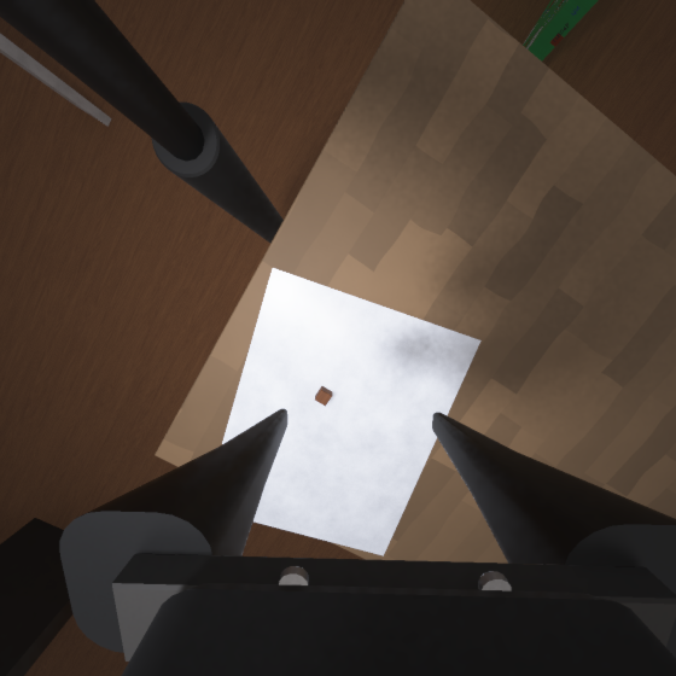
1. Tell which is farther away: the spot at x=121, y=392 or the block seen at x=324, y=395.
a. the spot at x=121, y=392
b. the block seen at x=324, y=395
a
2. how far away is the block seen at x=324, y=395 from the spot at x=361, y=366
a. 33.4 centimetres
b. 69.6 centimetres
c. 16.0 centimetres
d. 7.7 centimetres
d
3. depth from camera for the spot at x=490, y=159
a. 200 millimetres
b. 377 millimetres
b
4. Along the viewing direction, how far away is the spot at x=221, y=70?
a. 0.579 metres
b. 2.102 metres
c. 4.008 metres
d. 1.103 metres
d
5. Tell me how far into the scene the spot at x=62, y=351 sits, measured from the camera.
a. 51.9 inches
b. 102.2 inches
a
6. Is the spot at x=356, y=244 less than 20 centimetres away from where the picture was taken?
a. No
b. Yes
a
